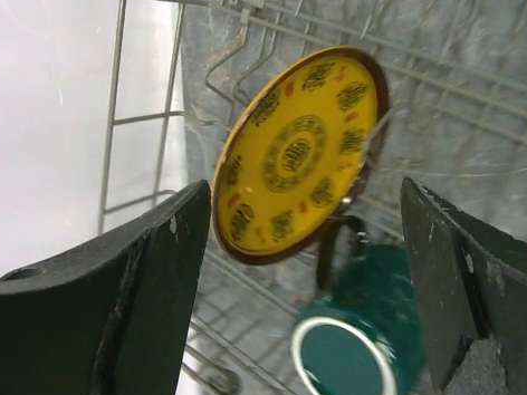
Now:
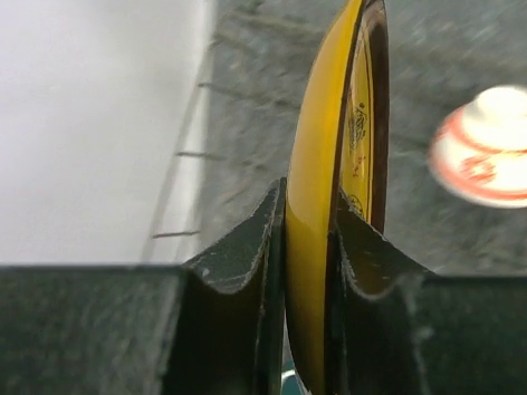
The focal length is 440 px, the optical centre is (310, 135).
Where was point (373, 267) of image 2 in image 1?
on the gripper
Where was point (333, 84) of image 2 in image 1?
moved
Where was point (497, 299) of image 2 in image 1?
on the gripper
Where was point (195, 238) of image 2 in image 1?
[185, 117]
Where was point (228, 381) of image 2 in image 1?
on the gripper
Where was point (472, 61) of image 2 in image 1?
out of view
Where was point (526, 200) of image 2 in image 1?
out of view
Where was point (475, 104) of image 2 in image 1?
out of view
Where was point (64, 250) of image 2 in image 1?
out of view
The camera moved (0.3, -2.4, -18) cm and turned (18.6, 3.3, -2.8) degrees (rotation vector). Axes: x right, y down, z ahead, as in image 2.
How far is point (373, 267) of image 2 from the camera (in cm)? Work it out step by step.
Match in image 1: it moves with the camera, so can't triangulate
Depth by eye: about 7.8 cm
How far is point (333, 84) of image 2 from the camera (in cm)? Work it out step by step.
Match in image 1: it moved, so can't triangulate
Depth by eye: about 11.4 cm
